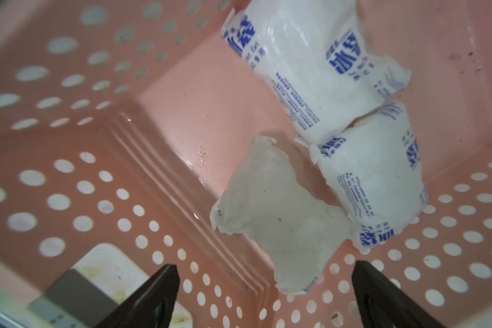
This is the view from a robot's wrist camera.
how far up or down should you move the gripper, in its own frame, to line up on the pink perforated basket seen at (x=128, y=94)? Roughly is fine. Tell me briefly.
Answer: Shift 71mm up.
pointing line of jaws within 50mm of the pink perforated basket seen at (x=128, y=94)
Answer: no
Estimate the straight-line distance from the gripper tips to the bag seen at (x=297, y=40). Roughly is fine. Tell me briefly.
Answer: About 113mm from the bag seen at (x=297, y=40).
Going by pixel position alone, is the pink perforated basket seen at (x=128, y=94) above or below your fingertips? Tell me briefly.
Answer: The pink perforated basket seen at (x=128, y=94) appears above the fingertips in the photo.
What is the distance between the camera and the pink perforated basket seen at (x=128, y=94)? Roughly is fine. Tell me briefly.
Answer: Approximately 123mm.
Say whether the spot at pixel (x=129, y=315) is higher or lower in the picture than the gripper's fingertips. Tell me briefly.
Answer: In the picture, the spot at pixel (x=129, y=315) appears lower than the gripper's fingertips.
